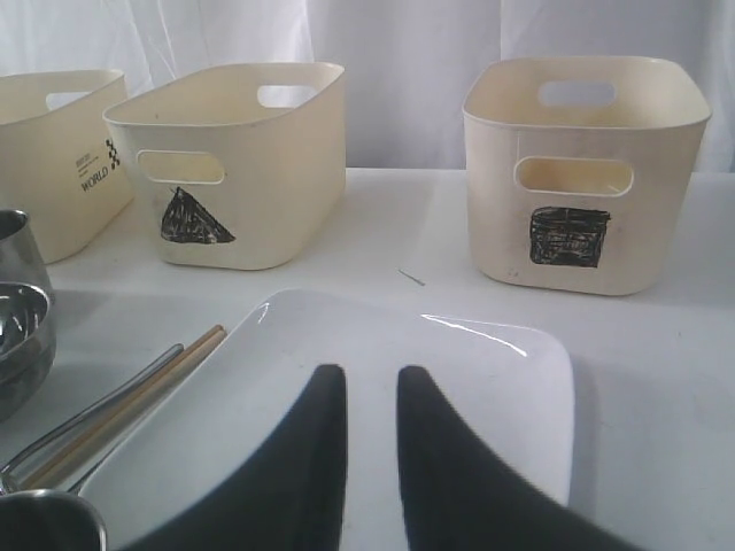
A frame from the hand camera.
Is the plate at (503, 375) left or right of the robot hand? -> right
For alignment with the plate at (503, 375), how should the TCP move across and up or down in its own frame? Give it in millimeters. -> right by 99 millimeters / down by 149 millimeters
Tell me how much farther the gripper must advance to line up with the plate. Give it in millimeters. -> 246 millimeters
